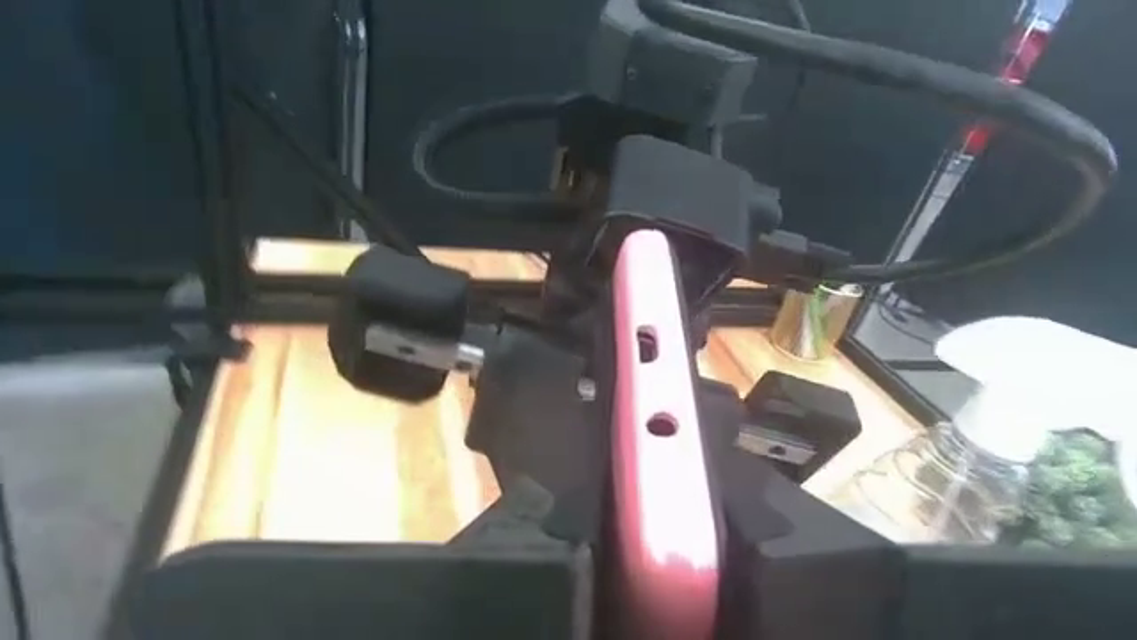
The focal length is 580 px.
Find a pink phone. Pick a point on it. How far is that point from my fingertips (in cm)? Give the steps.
Where the fingertips would meet: pixel (625, 420), depth ≈ 10.9 cm
Pink phone: pixel (665, 509), depth ≈ 6.7 cm
Ahead = object depth - fingertip depth = 6.7 - 10.9 = -4.2 cm
Right of the fingertips ≈ 0.1 cm
Down from the fingertips ≈ 0.3 cm
Straight-line distance = √(ahead² + right² + down²) = √((-4.2)² + 0.1² + 0.3²) = 4.2 cm
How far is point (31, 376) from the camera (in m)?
0.445
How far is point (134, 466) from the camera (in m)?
0.400
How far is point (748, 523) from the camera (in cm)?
6.2
